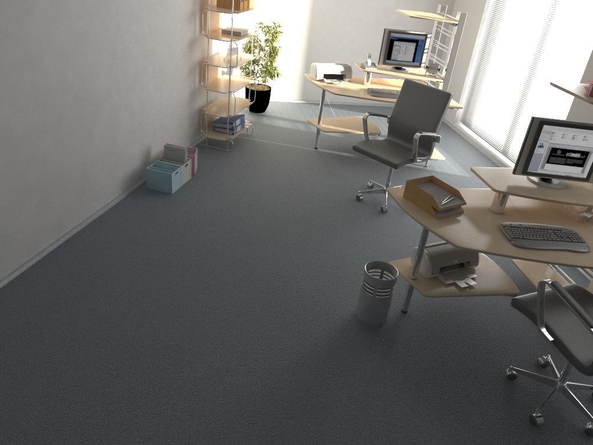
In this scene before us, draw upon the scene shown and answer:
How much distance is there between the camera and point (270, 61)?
21.0 ft

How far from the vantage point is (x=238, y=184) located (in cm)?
479

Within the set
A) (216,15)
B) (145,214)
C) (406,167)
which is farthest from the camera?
(406,167)

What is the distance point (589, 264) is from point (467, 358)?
87 centimetres

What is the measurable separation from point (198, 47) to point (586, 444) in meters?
4.51

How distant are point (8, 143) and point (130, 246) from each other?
1.07 meters

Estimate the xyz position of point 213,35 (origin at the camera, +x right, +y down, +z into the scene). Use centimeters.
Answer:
(-81, -183, 503)

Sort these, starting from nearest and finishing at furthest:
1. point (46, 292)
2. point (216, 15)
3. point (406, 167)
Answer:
point (46, 292) < point (216, 15) < point (406, 167)

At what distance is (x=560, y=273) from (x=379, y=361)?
1.95 metres

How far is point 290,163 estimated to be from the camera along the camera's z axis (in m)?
5.34

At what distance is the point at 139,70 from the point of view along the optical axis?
418 centimetres

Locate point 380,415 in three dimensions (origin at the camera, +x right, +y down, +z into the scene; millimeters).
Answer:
(437, 1001, 2662)

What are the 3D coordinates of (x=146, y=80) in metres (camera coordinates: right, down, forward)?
(-1.26, -1.19, 4.31)

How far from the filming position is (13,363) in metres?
2.71

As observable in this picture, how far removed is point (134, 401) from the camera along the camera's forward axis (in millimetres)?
2575

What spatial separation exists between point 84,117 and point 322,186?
222 cm

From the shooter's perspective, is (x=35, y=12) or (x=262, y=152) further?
(x=262, y=152)

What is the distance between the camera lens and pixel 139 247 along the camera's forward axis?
3.75m

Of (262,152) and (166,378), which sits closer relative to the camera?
(166,378)

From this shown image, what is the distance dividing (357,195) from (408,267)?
4.89ft

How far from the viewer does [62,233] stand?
371 cm

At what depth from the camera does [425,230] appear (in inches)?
121
